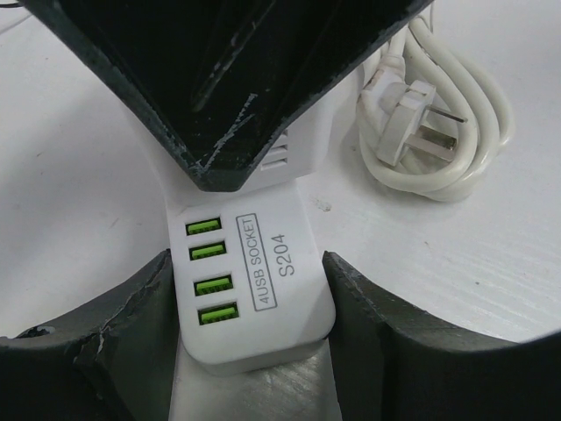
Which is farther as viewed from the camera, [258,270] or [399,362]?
[258,270]

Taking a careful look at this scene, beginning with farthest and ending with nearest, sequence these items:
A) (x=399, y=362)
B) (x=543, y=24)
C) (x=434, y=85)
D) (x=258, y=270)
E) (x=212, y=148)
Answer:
(x=543, y=24), (x=434, y=85), (x=258, y=270), (x=212, y=148), (x=399, y=362)

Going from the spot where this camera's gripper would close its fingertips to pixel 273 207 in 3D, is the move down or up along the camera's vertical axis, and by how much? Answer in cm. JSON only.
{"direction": "up", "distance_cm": 2.1}

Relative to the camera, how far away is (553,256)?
14.8 centimetres

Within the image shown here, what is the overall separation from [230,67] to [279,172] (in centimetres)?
5.0

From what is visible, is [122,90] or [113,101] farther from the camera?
[113,101]

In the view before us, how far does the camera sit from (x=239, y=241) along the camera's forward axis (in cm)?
12.5

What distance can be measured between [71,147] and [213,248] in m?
0.110

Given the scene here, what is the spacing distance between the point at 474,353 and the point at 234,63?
0.063m

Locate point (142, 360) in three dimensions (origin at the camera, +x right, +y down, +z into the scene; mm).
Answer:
(-33, 36, 89)

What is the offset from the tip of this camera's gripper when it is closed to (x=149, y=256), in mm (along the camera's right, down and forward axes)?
(-44, -1, 4)

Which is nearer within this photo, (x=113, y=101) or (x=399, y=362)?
(x=399, y=362)

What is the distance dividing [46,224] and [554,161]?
0.224 m

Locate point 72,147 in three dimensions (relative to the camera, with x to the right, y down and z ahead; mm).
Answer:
(-104, -31, 184)

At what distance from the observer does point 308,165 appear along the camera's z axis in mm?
124

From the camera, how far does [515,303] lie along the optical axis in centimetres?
14.0

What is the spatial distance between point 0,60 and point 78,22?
0.220 m

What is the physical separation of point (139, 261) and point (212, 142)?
82 millimetres

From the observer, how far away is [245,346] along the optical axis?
0.112 metres

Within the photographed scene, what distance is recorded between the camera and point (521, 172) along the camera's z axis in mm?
167

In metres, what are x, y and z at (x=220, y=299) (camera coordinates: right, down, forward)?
(-0.019, 0.028, 0.117)

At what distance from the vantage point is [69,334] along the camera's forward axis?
68 millimetres

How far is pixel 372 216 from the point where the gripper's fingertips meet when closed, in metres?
0.051

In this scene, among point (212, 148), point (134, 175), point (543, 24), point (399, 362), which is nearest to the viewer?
point (399, 362)

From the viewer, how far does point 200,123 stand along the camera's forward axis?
3.38 inches

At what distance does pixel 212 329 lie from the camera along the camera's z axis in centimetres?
11.4

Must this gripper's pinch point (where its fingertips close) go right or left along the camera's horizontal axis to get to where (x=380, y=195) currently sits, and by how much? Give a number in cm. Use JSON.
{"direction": "right", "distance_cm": 5.2}
